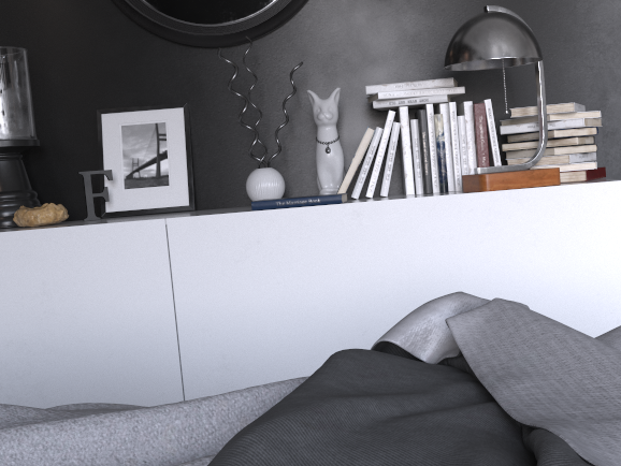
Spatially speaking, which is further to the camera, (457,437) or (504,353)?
(504,353)

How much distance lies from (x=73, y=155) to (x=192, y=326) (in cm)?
101

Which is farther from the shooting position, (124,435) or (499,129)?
(499,129)

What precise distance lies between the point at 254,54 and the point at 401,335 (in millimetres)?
2305

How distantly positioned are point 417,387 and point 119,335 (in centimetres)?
196

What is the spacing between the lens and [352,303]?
3.01 m

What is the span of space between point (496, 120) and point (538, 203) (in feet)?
2.36

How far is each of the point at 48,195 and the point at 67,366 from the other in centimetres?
87

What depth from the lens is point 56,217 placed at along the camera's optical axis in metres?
3.28

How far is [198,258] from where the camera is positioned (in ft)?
9.91

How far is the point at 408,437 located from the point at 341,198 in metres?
2.06

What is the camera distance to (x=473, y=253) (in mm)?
2976

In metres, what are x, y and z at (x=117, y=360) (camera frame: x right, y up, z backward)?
(-0.60, -0.40, -3.06)

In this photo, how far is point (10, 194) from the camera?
343 centimetres

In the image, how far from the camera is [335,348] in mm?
3020

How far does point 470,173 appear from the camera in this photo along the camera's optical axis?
3.29 m

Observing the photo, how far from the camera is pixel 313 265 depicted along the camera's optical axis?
301 centimetres

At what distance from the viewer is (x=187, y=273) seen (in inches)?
119

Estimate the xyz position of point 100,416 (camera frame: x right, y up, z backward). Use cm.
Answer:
(-24, -21, -114)

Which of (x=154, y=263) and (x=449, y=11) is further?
(x=449, y=11)

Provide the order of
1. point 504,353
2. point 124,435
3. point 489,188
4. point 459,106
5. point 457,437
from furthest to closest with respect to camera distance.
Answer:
point 459,106
point 489,188
point 504,353
point 124,435
point 457,437

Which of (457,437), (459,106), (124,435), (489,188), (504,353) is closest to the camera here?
(457,437)

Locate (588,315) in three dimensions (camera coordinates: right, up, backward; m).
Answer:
(0.89, -0.26, -2.97)
